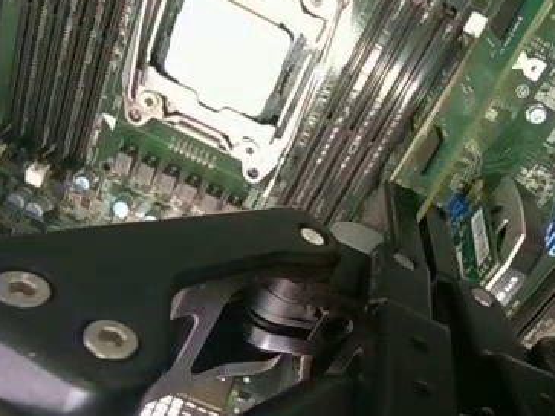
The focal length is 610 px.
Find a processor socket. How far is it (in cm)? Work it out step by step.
Location: (231, 52)
Edges: (137, 20), (323, 79)
Size in the image = √((323 − 137)² + (79 − 20)²) = 195 px
Physical size ≈ 7.6 cm
Distance = focal length × physical size ÷ size in the image = 610 × 7.6 ÷ 195 = 23.8 cm
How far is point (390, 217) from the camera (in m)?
0.147
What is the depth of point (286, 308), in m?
0.113
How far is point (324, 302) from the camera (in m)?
0.119
